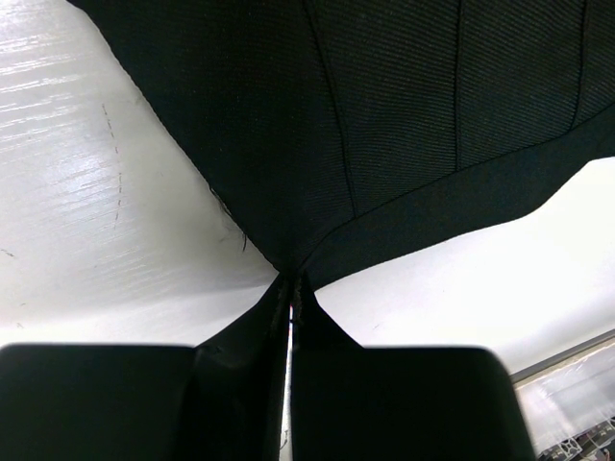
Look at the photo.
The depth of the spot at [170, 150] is 104 millimeters.
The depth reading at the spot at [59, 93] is 86 millimeters.
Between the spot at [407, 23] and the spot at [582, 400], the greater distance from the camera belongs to the spot at [582, 400].
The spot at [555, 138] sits 143 millimeters from the camera.
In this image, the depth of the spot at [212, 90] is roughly 94 millimeters.
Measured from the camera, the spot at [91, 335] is 137 millimeters away.
